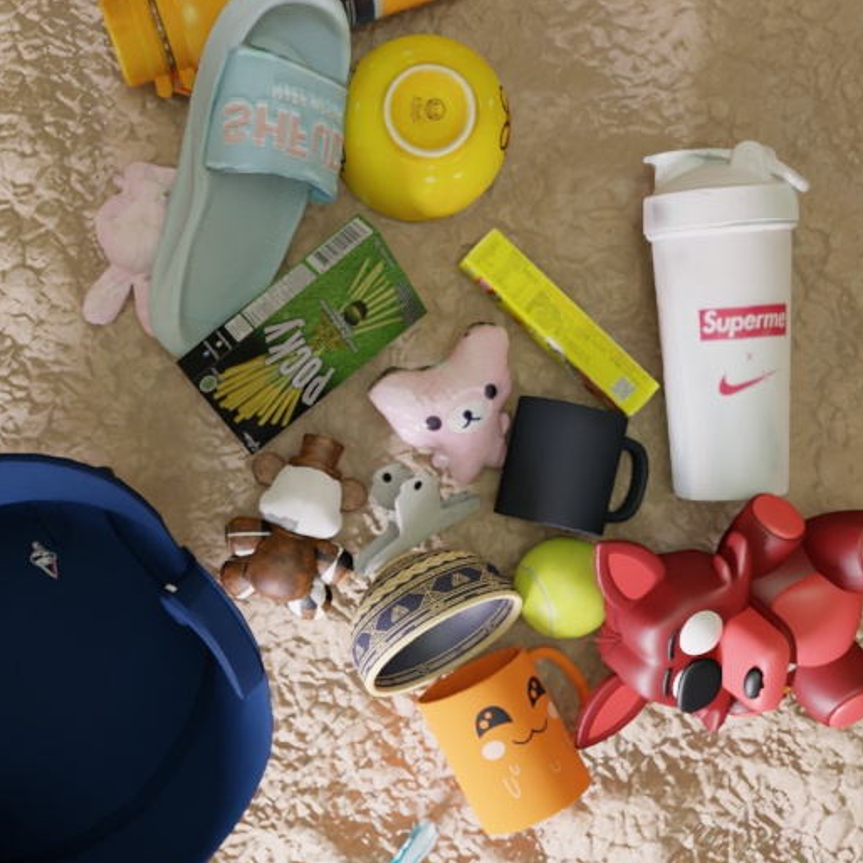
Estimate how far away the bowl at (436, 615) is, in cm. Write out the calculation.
Edges: (357, 674), (506, 579)
Physical span parallel to the image plane ≈ 11.2 cm
Span in pixels = √((506 − 357)² + (674 − 579)²) = 177 px
Focal length ≈ 1540 px
Distance from the camera = focal length × physical span / span in pixels = 1540 × 11.2 / 177 = 97.4 cm
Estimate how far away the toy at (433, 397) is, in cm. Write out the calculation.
Edges: (469, 326), (469, 485)
Physical span parallel to the image plane ≈ 10.3 cm
Span in pixels = 485 − 326 = 159 px
Distance from the camera = focal length × physical span / span in pixels = 1540 × 10.3 / 159 = 99.8 cm
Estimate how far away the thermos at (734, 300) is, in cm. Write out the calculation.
Edges: (724, 147), (724, 502)
Physical span parallel to the image plane ≈ 22.5 cm
Span in pixels = 502 − 147 = 355 px
Distance from the camera = focal length × physical span / span in pixels = 1540 × 22.5 / 355 = 97.6 cm
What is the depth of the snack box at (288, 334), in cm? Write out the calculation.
Edges: (212, 409), (396, 258)
Physical span parallel to the image plane ≈ 15.1 cm
Span in pixels = √((396 − 212)² + (409 − 258)²) = 238 px
Distance from the camera = focal length × physical span / span in pixels = 1540 × 15.1 / 238 = 97.7 cm
